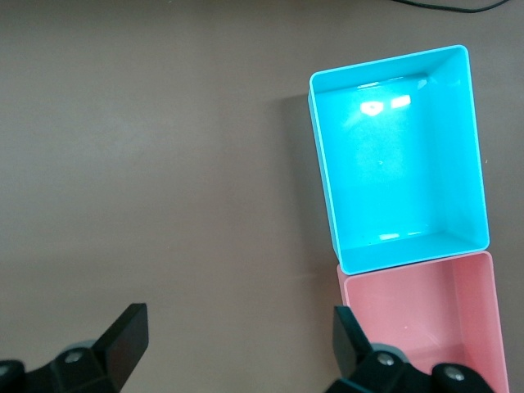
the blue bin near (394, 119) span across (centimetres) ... 24.4
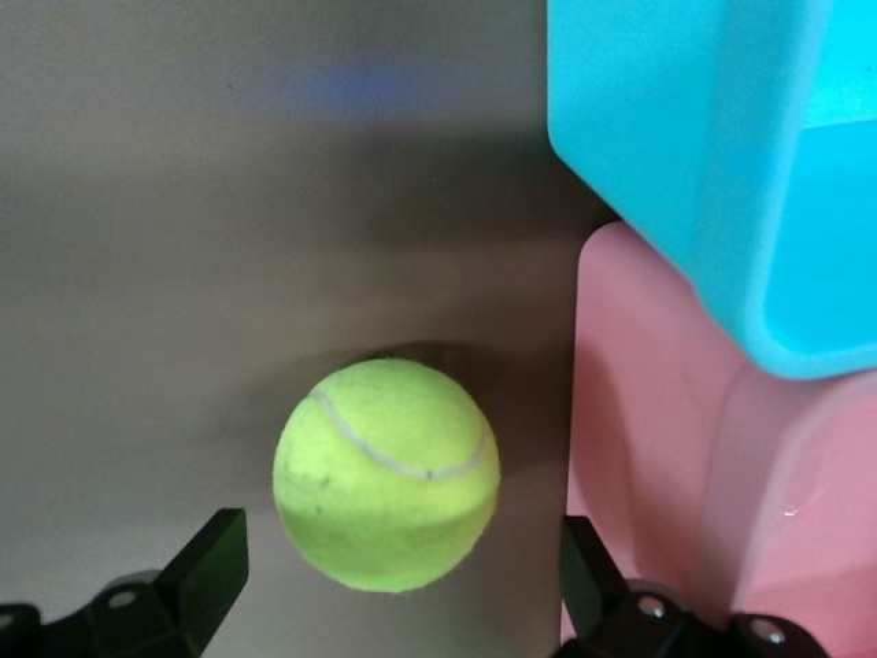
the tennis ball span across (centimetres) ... 6.4
